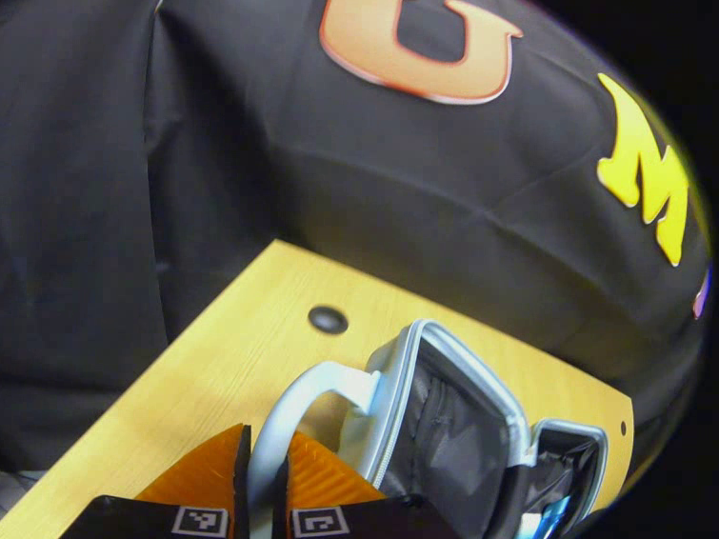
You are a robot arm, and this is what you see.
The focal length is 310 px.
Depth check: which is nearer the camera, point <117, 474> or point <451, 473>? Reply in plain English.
Point <117, 474> sits closer.
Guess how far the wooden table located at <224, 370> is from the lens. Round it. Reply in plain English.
It's 26cm away.
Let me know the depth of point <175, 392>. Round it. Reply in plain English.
21cm, roughly.
